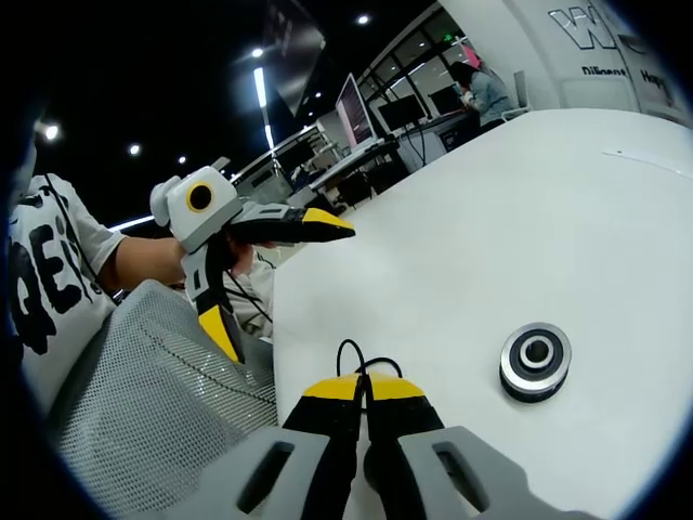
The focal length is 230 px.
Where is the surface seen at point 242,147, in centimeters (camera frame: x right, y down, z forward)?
(-235.4, -244.1, 383.1)

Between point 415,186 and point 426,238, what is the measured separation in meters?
0.246

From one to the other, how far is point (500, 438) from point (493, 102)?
7.494ft

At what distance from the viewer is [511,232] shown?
0.633ft

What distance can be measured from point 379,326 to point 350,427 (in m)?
0.139

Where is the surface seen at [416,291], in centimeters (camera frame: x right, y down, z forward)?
(5.6, 2.4, 21.0)

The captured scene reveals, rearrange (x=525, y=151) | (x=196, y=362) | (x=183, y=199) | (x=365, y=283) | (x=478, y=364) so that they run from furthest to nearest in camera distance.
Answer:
(x=525, y=151)
(x=365, y=283)
(x=196, y=362)
(x=183, y=199)
(x=478, y=364)

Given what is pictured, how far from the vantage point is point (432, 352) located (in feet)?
0.484

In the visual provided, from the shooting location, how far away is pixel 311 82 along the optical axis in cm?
55.2

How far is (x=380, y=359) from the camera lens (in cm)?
16.7

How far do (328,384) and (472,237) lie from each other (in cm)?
20.9

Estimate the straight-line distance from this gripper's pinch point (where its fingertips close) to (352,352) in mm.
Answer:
66

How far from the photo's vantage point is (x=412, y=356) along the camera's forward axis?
15.5 cm

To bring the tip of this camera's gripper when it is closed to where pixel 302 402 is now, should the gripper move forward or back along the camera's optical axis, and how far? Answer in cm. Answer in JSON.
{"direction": "back", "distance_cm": 5.1}

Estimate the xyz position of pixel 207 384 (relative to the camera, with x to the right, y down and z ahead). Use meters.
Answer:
(-0.146, 0.115, 0.167)

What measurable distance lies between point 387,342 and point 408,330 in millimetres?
20

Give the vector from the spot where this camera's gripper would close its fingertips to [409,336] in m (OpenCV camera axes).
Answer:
(0.038, -0.007, 0.046)

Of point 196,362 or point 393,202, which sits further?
point 393,202

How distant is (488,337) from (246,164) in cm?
560.6

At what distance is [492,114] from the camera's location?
141.6 centimetres

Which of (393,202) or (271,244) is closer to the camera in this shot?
(271,244)

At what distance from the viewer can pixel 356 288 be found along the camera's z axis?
0.888 ft

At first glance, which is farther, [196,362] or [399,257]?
[399,257]

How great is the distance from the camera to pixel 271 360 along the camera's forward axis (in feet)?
0.849

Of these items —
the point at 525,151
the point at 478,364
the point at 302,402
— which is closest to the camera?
the point at 302,402

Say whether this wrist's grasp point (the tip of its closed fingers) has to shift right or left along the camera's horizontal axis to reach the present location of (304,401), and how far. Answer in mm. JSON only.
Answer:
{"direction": "left", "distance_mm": 24}

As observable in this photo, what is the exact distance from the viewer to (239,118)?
2.929m
